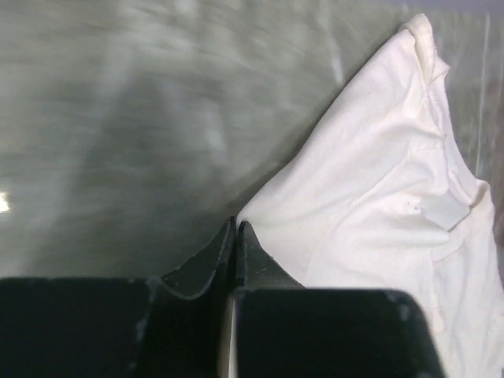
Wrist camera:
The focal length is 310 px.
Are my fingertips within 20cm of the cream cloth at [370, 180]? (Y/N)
Y
